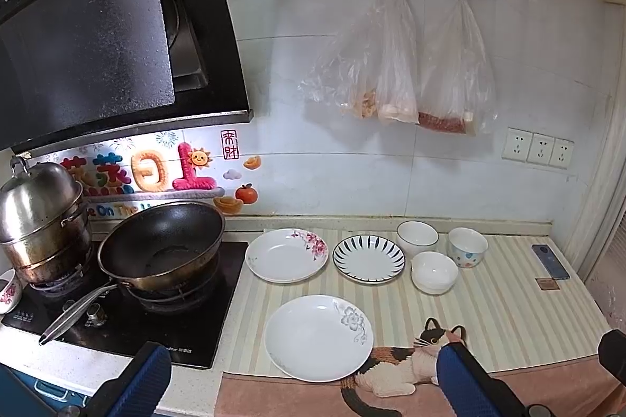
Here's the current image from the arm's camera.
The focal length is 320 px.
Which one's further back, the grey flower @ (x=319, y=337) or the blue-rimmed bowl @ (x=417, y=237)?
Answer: blue-rimmed bowl
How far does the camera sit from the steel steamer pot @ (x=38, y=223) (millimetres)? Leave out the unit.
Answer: 574
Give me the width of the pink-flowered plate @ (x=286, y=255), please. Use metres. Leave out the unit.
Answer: 0.207
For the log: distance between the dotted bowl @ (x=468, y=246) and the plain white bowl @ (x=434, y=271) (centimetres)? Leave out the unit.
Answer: 16.1
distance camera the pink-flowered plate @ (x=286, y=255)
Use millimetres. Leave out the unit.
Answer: 834
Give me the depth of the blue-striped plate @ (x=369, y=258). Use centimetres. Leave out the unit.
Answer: 81.3
